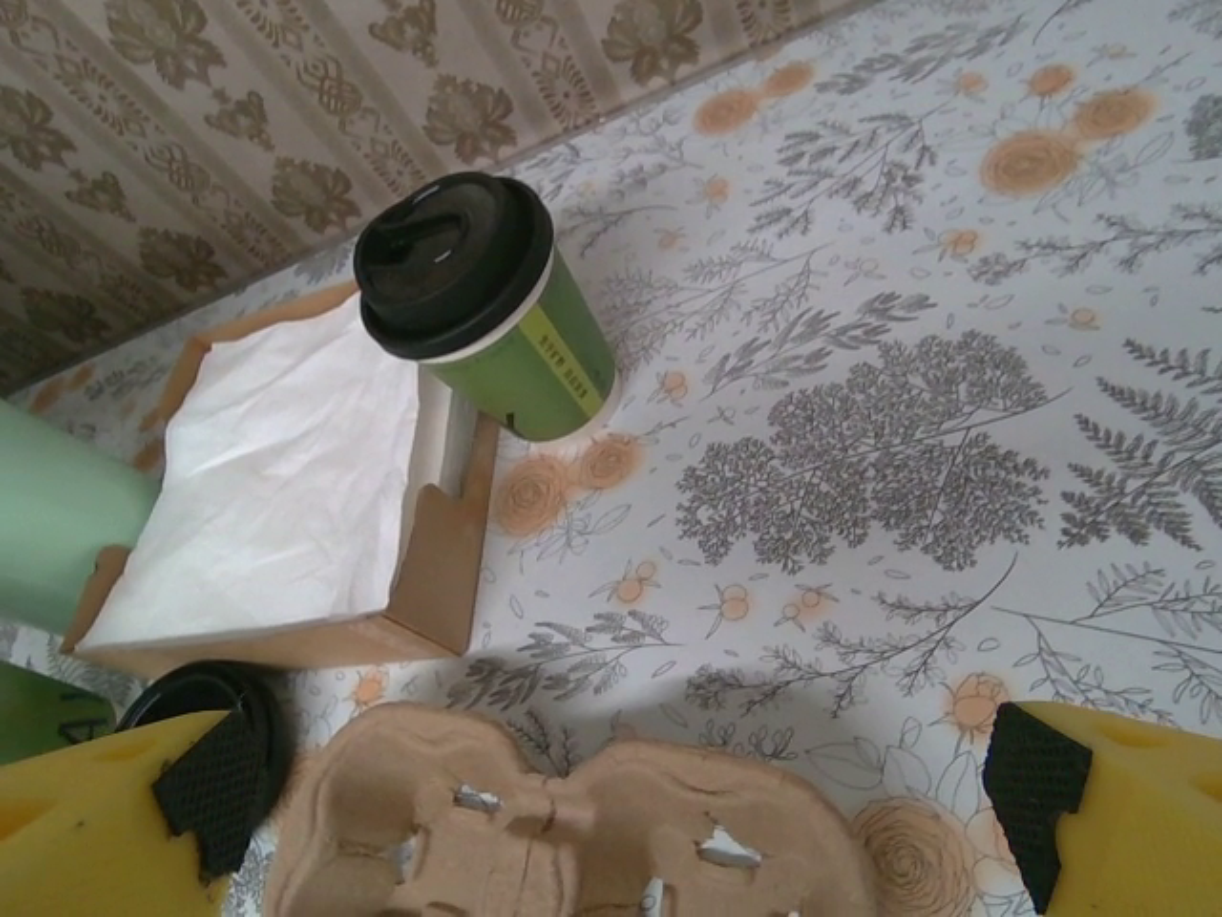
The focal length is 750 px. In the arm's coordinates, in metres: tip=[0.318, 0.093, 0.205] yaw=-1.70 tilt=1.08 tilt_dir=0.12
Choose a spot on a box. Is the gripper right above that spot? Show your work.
Box: at (426, 619)
Spot straight below the gripper: (844, 852)
Error right in the image ≈ -0.160 m
Error up in the image ≈ 0.098 m
Image right, in the arm's axes = (cos(yaw), sin(yaw)) = (cos(-1.70), sin(-1.70)) = (-0.129, -0.992)
Image up, in the arm's axes = (-sin(yaw), cos(yaw)) = (0.992, -0.129)
Move = error right × image right + error up × image up = -0.160 × (-0.129, -0.992) + 0.098 × (0.992, -0.129) = (0.118, 0.146) m
New position = tip + move = (0.318, 0.093) + (0.118, 0.146) = (0.436, 0.239) m
Length of the move = √(0.118² + 0.146²) = 0.188 m
Lined up (within 0.02 m)? 0.188 ≥ 0.02, so no
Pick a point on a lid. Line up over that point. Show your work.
Lid: at (451, 258)
Spot straight below the gripper: (844, 852)
Error right in the image ≈ -0.096 m
Error up in the image ≈ 0.199 m
Image right, in the arm's axes = (cos(yaw), sin(yaw)) = (cos(-1.70), sin(-1.70)) = (-0.129, -0.992)
Image up, in the arm's axes = (-sin(yaw), cos(yaw)) = (0.992, -0.129)
Move = error right × image right + error up × image up = -0.096 × (-0.129, -0.992) + 0.199 × (0.992, -0.129) = (0.210, 0.070) m
New position = tip + move = (0.318, 0.093) + (0.210, 0.070) = (0.528, 0.163) m
Length of the move = √(0.210² + 0.070²) = 0.221 m
Lined up before the move (within 0.02 m)? 0.221 ≥ 0.02, so no
